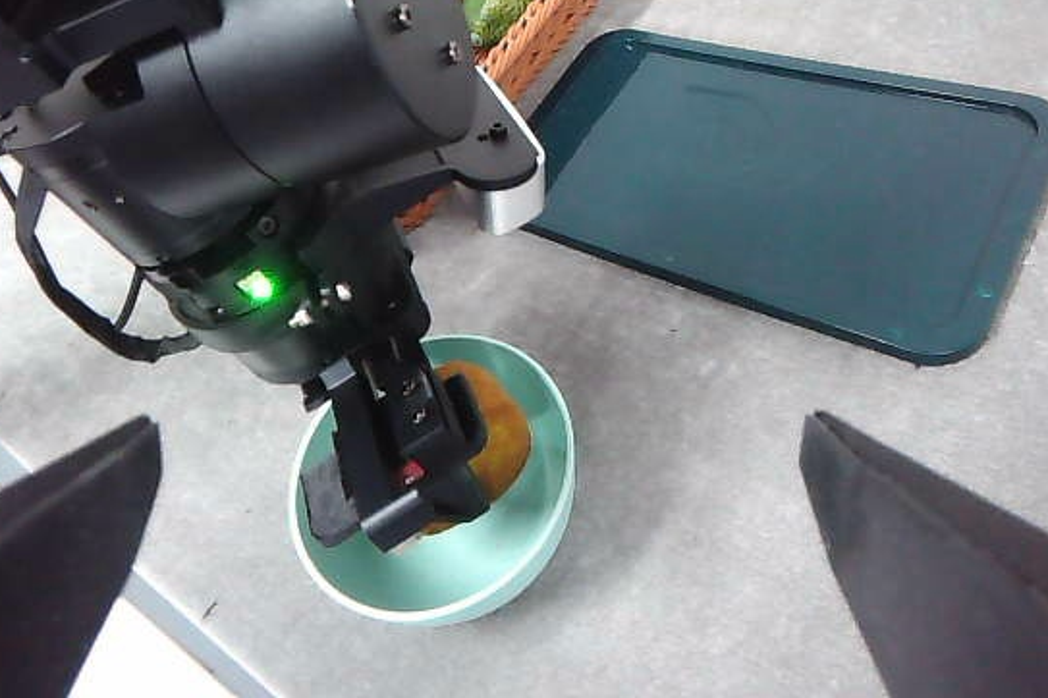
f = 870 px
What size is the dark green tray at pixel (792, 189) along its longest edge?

Roughly 270 millimeters.

